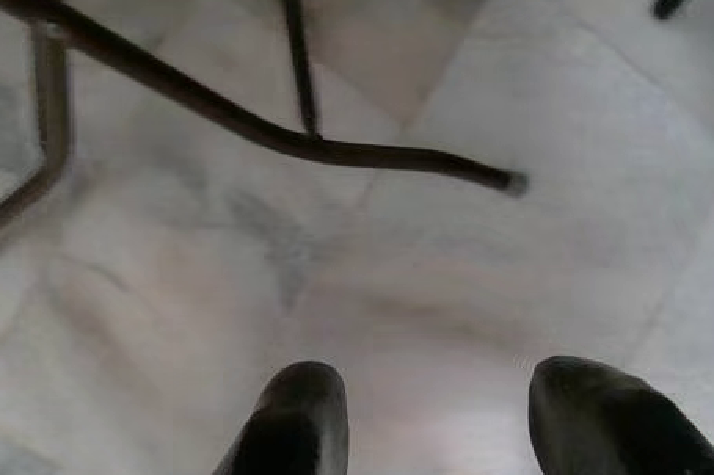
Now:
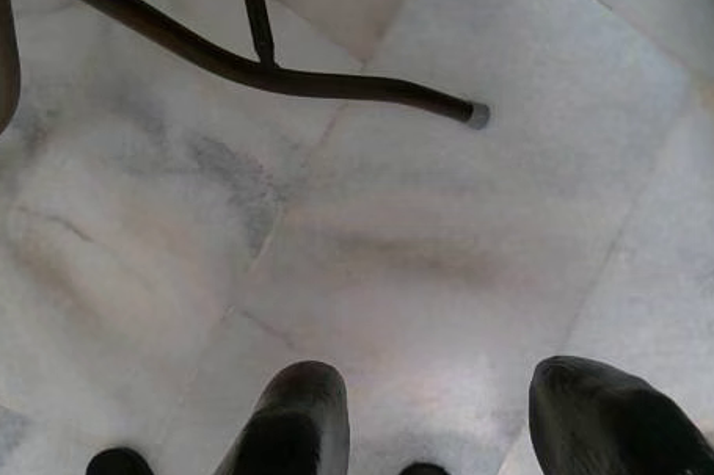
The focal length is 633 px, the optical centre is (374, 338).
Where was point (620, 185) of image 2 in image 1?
[659, 260]
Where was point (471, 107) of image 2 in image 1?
[508, 176]
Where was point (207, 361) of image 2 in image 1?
[235, 416]
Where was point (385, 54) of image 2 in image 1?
[425, 120]
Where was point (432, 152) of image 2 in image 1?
[469, 218]
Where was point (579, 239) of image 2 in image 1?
[615, 312]
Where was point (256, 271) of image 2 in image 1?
[288, 329]
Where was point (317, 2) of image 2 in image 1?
[362, 66]
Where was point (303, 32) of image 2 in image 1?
[347, 94]
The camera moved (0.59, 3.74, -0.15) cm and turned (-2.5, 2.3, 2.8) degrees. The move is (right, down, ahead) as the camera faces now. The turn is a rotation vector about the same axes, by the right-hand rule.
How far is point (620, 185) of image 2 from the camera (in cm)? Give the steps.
In image 1: (659, 260)
Lens distortion: small
With the camera's turn undone = (659, 260) rotated by (2.5, -2.3, -2.8) degrees = (626, 220)
Disparity in y = 220 - 185 = 35 px
Pixels from centre = 220 - 338 = -118 px
Depth = (focal length * move down - pixels from centre * move ahead) / disparity = (633 * 3.74 - (-118) * (-0.15)) / 35 = (2367.42 - 17.7) / 35 = 2349.72 / 35 = 67.1 cm
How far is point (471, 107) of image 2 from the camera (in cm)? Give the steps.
In image 1: (508, 176)
Lens distortion: small
With the camera's turn undone = (508, 176) rotated by (2.5, -2.3, -2.8) degrees = (474, 142)
Disparity in y = 142 - 107 = 35 px
Pixels from centre = 142 - 338 = -196 px
Depth = (focal length * move down - pixels from centre * move ahead) / disparity = (633 * 3.74 - (-196) * (-0.15)) / 35 = (2367.42 - 29.4) / 35 = 2338.02 / 35 = 66.8 cm
